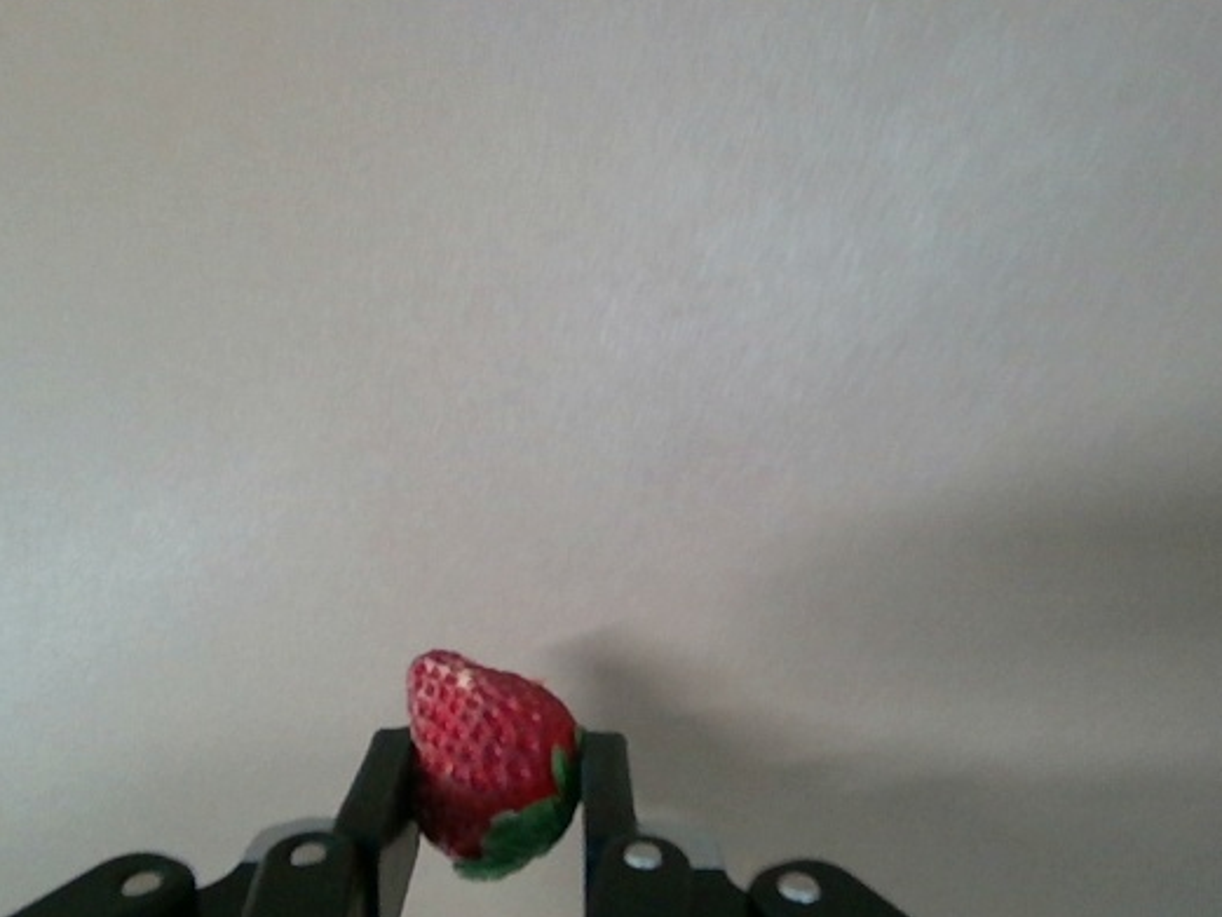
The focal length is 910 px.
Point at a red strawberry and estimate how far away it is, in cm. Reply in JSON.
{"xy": [489, 749], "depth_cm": 14.4}
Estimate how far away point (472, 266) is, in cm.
18.8
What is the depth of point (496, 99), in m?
0.18
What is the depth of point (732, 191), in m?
0.16
